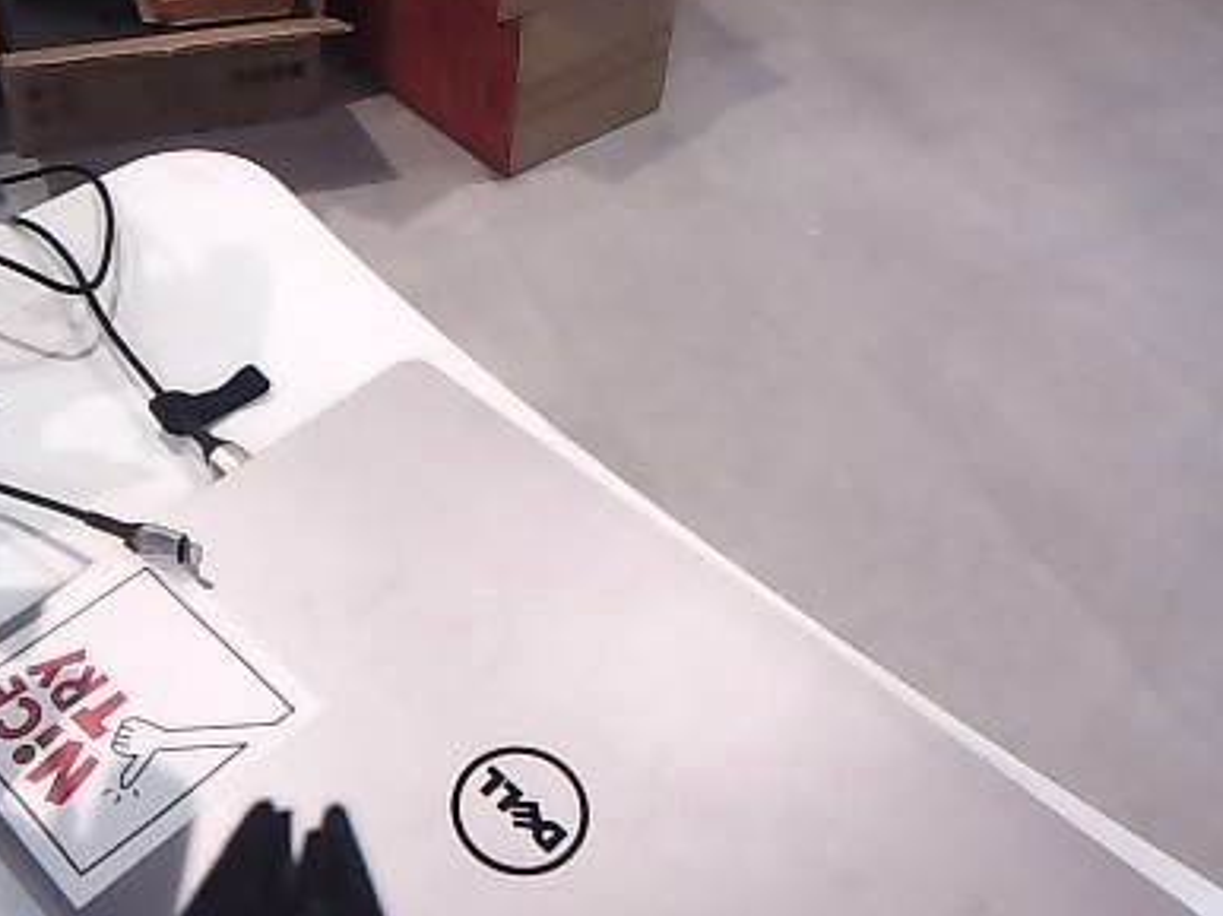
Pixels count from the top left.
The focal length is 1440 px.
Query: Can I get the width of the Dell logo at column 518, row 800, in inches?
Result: 1.6 in
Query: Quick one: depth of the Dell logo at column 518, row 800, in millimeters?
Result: 424 mm
